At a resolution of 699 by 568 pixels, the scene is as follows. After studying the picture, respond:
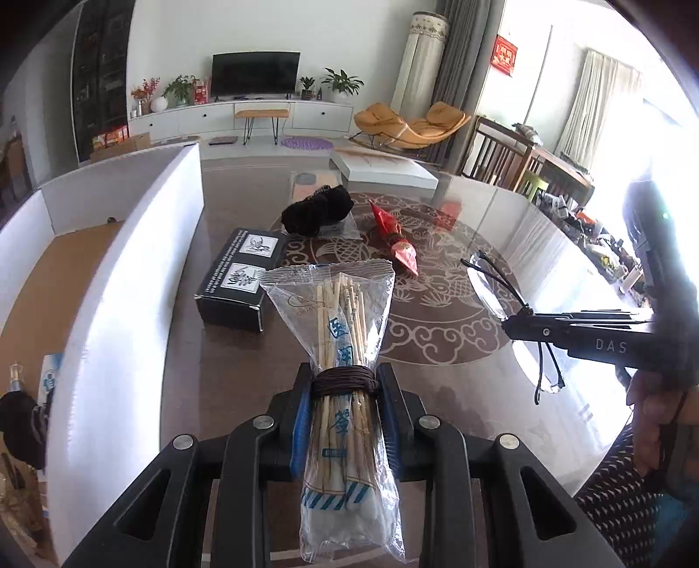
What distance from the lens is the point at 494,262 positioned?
0.374 metres

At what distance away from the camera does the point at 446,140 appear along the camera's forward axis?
2138 millimetres

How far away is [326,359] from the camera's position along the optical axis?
0.113m

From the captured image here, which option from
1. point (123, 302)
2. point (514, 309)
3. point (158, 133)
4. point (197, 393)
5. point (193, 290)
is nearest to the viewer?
point (123, 302)

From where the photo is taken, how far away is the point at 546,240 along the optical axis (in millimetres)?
515

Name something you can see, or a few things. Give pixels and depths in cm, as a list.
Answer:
- white box (131,280): 13.8 cm
- swab packet (345,393): 10.1 cm

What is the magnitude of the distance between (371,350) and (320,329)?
0.082 feet

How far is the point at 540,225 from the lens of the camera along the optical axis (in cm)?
57.8

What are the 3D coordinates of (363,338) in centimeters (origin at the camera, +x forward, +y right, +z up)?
(12.0, 0.9, -1.6)

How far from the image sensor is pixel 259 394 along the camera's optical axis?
187 millimetres

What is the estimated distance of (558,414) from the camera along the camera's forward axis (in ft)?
0.677

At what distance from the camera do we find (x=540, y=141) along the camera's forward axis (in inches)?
63.08

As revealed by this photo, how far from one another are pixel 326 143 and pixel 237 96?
1.137 m

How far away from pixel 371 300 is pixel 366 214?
11.34 inches

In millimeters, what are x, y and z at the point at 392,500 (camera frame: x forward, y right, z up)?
(76, 17, -70)

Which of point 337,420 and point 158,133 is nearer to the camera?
point 337,420

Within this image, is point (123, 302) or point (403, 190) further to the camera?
point (403, 190)

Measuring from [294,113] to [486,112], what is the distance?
6.208 feet
